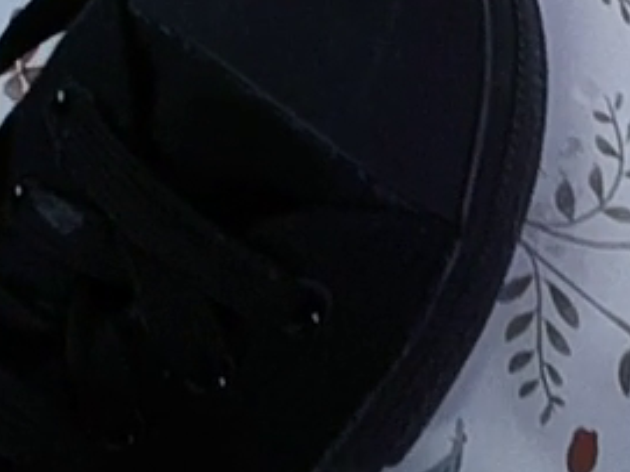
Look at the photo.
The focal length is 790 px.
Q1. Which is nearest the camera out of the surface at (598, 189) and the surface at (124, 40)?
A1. The surface at (124, 40).

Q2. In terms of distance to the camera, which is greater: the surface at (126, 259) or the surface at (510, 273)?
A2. The surface at (510, 273).

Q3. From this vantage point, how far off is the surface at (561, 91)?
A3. 15.0 centimeters.

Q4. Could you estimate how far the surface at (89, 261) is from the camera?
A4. 10.9 centimeters.

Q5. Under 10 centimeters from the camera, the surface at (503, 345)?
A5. No.

